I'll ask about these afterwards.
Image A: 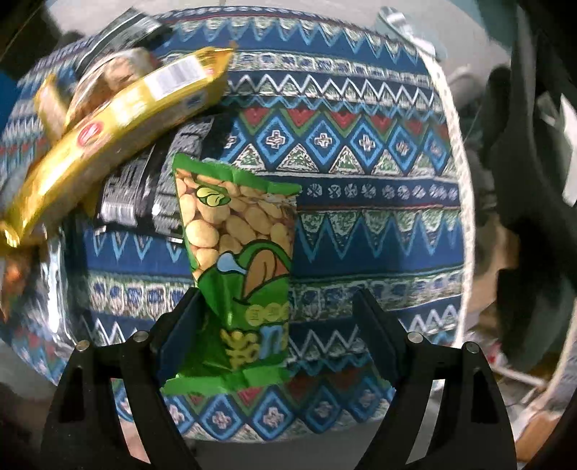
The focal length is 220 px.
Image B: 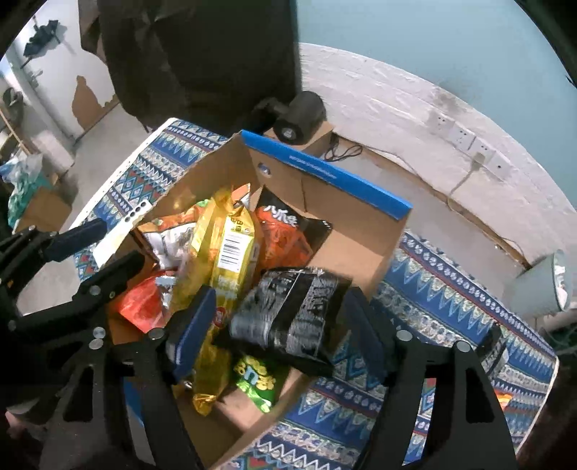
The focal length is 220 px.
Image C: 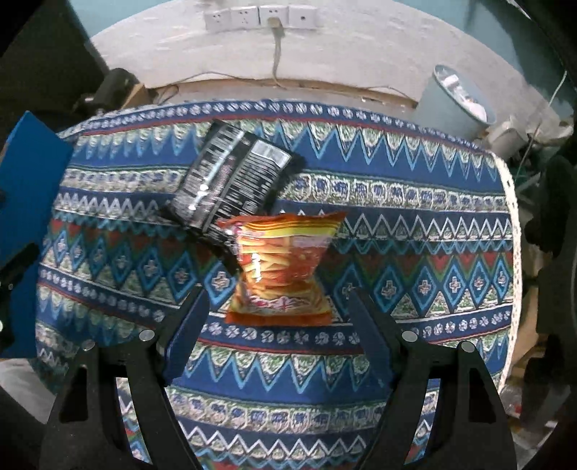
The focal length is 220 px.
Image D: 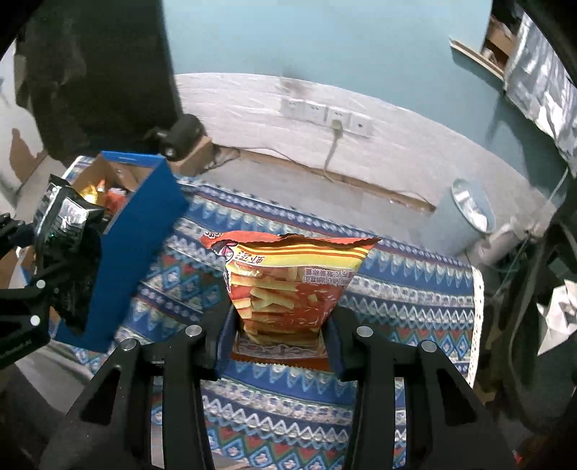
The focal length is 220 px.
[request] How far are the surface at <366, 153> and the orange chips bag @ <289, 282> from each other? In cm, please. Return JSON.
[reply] {"result_cm": 85.4}
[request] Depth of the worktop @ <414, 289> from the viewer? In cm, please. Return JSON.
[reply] {"result_cm": 32.2}
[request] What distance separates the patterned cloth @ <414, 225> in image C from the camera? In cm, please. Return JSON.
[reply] {"result_cm": 17.7}
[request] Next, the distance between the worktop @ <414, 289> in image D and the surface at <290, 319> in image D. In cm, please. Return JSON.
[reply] {"result_cm": 33.3}
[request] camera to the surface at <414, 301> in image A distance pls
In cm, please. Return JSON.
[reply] {"result_cm": 14.1}
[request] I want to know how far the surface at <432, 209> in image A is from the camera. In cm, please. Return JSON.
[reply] {"result_cm": 14.3}
